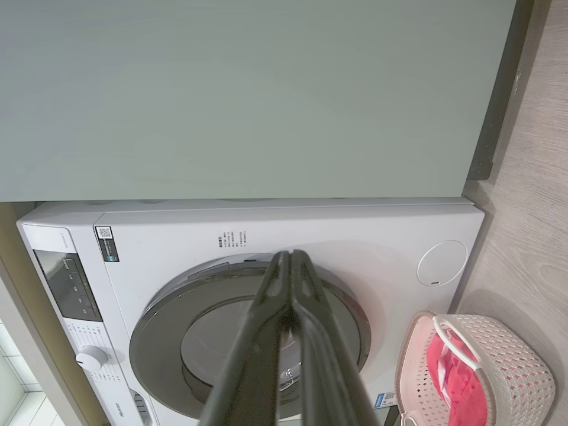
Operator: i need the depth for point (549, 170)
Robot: about 468 millimeters
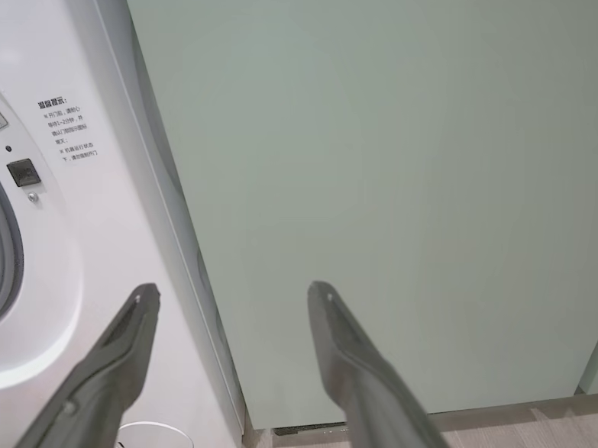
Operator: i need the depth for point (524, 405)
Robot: about 605 millimeters
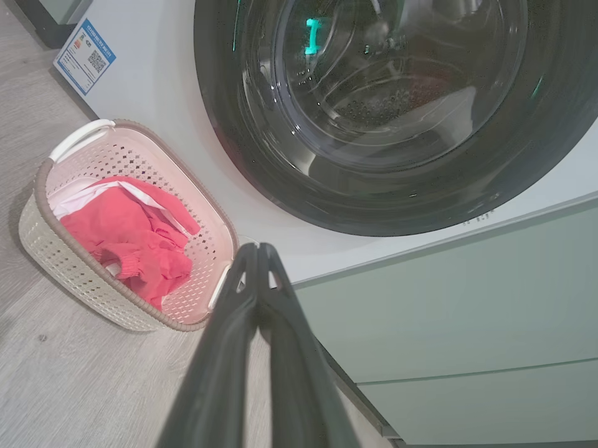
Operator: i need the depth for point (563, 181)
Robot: about 462 millimeters
